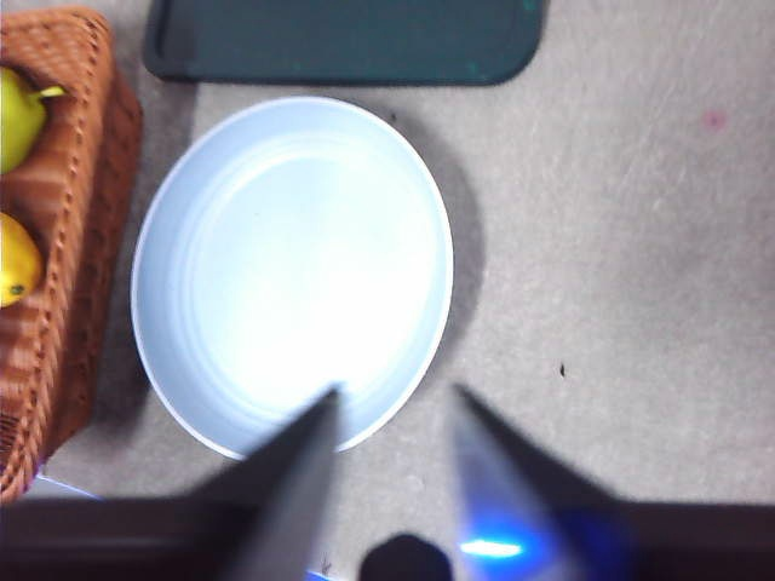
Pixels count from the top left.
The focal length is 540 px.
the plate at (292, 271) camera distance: 32.1 centimetres
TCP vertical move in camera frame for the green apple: Up
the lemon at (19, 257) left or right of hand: Left
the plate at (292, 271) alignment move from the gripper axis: Left 6.2 centimetres and down 3.5 centimetres
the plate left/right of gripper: Left
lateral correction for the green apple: Left 24.7 centimetres
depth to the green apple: 36.0 centimetres
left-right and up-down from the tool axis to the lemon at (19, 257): Left 24.8 centimetres and down 3.9 centimetres
